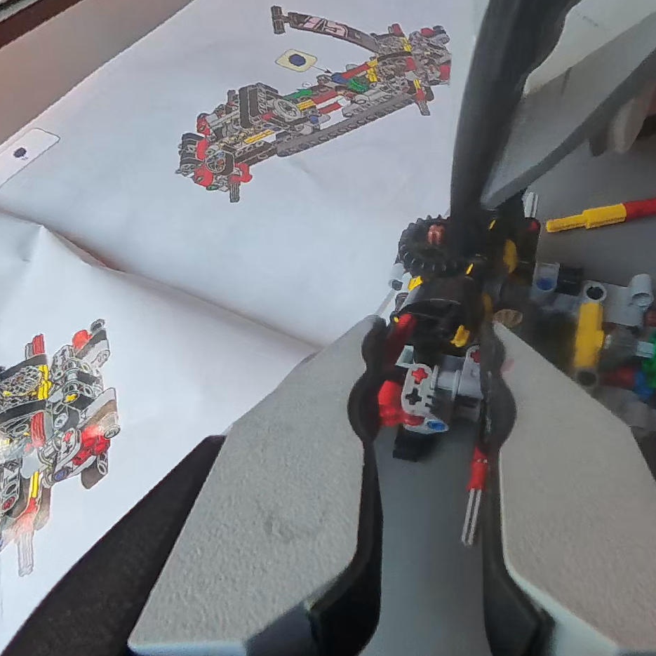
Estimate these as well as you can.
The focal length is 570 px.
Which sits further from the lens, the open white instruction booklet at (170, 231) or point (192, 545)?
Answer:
The open white instruction booklet at (170, 231).
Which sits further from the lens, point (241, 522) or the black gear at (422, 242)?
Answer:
The black gear at (422, 242).
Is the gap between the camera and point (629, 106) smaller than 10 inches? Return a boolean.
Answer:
True
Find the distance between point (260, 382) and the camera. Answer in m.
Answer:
0.160 metres.
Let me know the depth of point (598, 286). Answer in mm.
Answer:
169 millimetres.
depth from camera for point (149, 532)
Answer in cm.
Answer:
8.1 centimetres.
